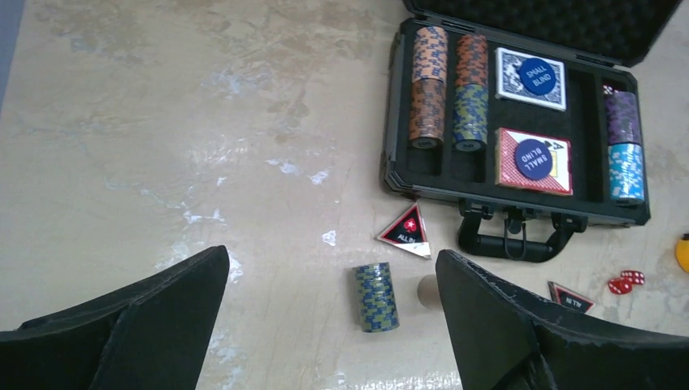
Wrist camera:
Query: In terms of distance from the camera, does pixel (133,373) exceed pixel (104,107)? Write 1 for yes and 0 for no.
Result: 0
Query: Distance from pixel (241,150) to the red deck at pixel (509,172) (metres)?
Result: 0.298 meters
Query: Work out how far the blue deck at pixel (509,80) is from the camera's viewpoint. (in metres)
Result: 0.413 meters
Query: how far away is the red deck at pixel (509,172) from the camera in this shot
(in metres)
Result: 0.383 meters
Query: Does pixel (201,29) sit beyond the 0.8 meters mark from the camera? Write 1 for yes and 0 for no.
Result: 0
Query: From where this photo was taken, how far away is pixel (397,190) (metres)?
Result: 0.381 meters
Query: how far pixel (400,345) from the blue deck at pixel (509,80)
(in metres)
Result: 0.332 meters
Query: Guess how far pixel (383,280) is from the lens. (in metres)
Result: 0.356 meters
